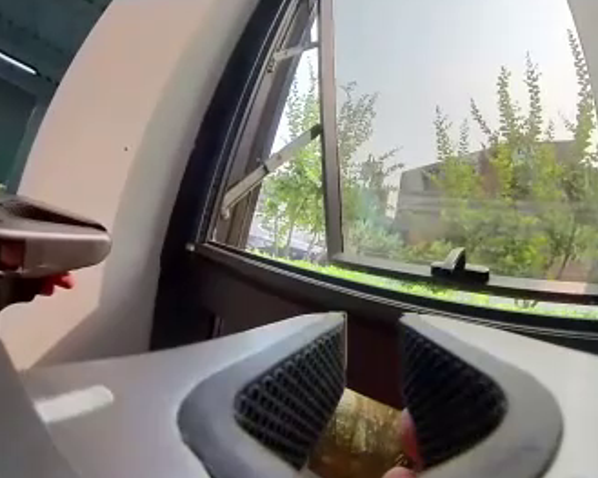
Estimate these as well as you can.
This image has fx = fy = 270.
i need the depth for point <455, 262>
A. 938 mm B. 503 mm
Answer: B. 503 mm
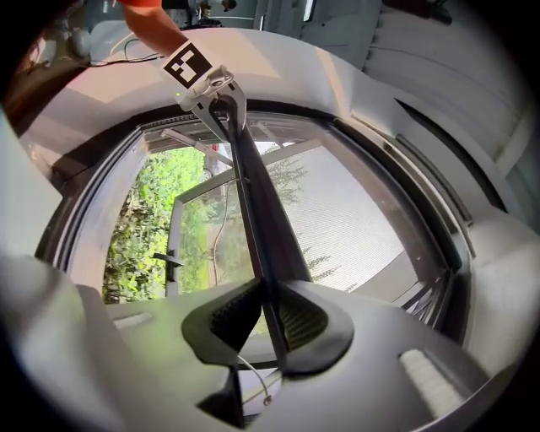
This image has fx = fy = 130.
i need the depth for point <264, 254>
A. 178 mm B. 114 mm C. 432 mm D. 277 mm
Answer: B. 114 mm
